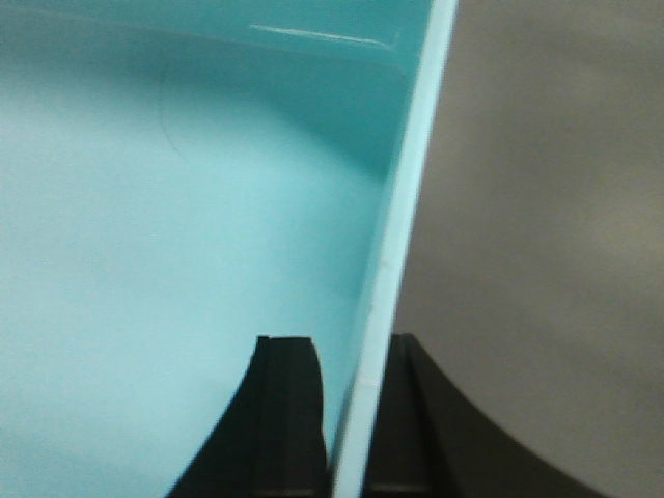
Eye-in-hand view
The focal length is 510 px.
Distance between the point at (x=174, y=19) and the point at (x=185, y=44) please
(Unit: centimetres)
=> approx. 1.0 centimetres
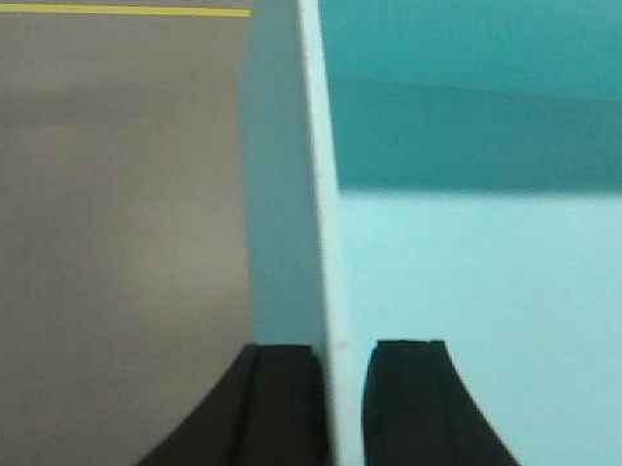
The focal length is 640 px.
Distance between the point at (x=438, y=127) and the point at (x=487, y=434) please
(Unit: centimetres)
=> approx. 17.9 centimetres
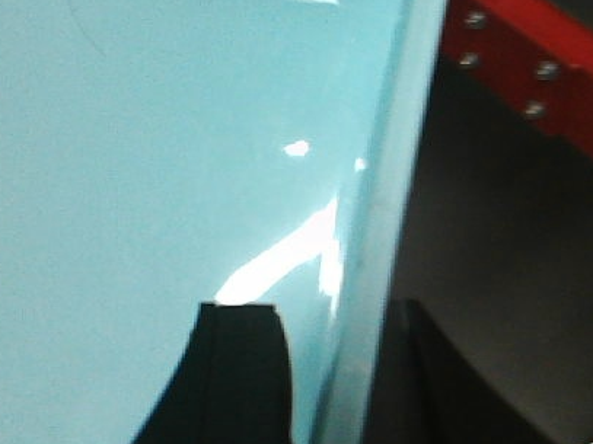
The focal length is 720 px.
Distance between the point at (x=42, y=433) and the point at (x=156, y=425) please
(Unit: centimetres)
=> approx. 11.8 centimetres
